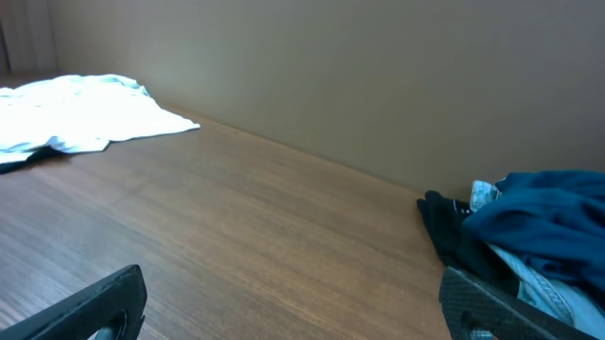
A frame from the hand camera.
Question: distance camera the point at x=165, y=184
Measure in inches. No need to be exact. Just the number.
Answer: 18

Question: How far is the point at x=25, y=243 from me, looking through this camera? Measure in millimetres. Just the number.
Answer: 313

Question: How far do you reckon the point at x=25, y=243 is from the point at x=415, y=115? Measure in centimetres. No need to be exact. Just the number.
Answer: 57

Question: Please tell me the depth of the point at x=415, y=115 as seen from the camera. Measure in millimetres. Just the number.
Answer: 551

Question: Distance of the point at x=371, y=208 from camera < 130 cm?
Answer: yes

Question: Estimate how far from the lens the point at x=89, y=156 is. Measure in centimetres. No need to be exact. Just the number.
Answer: 49

